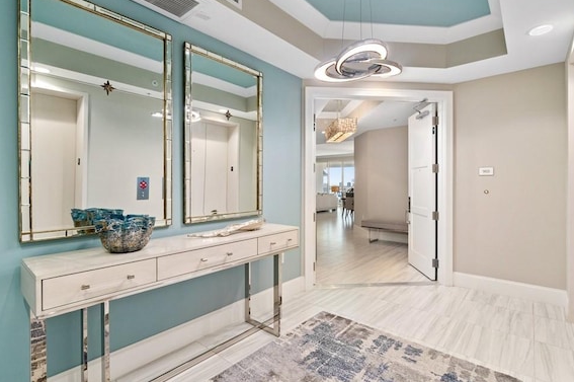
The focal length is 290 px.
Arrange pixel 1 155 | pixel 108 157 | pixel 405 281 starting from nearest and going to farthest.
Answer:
pixel 1 155 → pixel 108 157 → pixel 405 281

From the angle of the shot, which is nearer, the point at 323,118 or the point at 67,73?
the point at 67,73

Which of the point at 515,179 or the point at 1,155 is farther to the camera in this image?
the point at 515,179

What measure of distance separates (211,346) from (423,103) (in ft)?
12.5

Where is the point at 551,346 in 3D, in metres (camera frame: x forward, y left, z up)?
(2.32, -2.14, -1.25)

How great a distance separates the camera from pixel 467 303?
3182 millimetres

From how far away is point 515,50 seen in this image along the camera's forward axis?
276cm

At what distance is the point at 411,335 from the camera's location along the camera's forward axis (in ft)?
8.24

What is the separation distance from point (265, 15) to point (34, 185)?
2.08 metres

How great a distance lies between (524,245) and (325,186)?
45.0ft

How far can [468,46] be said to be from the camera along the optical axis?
10.2 ft

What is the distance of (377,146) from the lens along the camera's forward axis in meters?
6.87

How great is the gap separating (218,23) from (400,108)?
370cm

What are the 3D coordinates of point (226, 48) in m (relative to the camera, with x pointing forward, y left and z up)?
(2.71, 0.56, 1.32)

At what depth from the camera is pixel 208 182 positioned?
8.49 ft

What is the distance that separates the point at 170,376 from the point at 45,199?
4.51 feet

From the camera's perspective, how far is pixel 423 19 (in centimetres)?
296

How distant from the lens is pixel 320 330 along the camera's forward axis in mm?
2620

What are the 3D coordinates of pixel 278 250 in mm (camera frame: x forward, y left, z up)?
(2554, 66, -516)

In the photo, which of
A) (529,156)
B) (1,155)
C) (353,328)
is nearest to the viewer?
(1,155)

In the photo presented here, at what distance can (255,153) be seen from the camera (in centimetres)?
300

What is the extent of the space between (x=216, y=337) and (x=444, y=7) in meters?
3.67

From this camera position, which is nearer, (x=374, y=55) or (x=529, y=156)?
(x=374, y=55)
